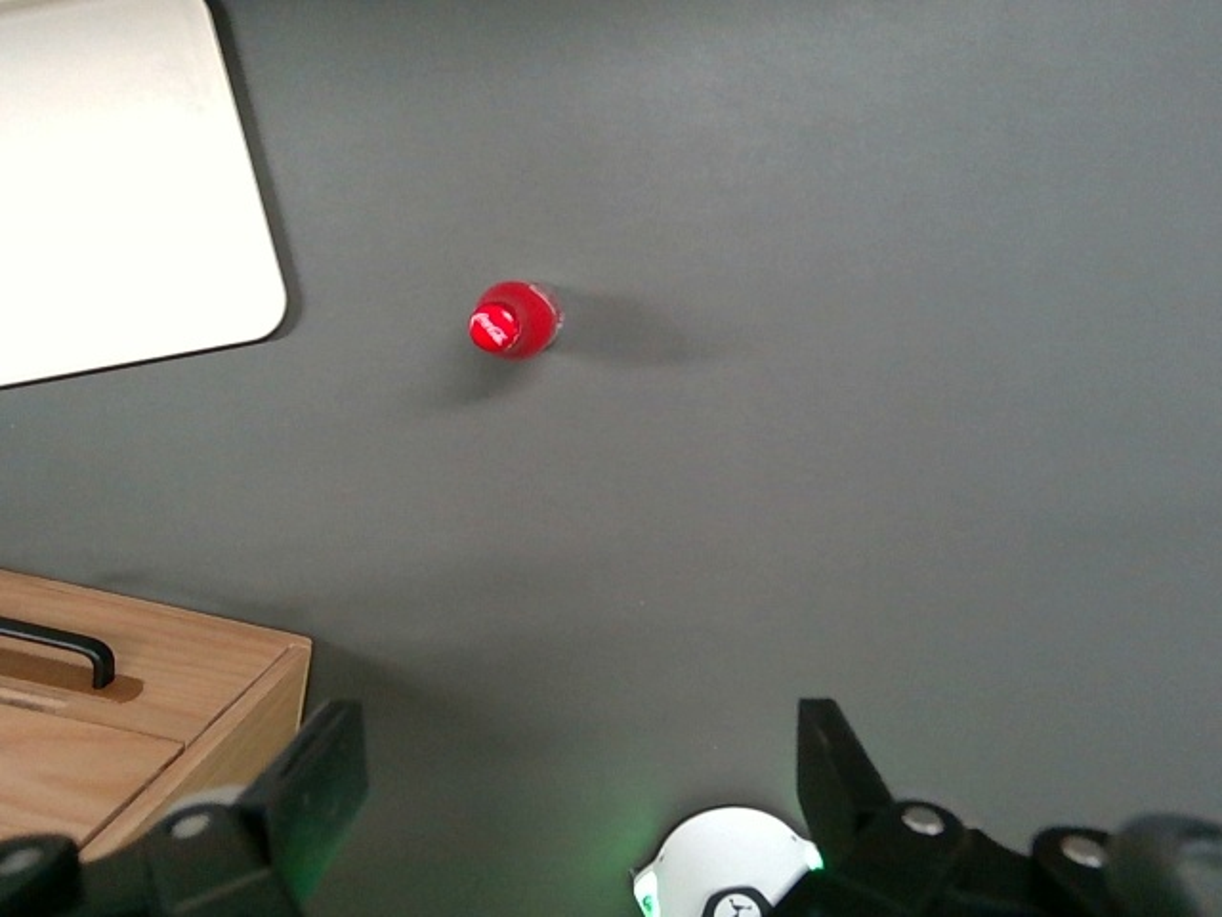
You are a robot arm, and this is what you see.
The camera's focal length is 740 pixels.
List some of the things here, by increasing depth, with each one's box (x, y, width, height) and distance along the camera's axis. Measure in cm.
- red bottle: [468, 281, 95, 78]; 42.1 cm
- wooden drawer box: [0, 571, 311, 287]; 53.8 cm
- white rectangular board: [0, 0, 286, 386]; 57.5 cm

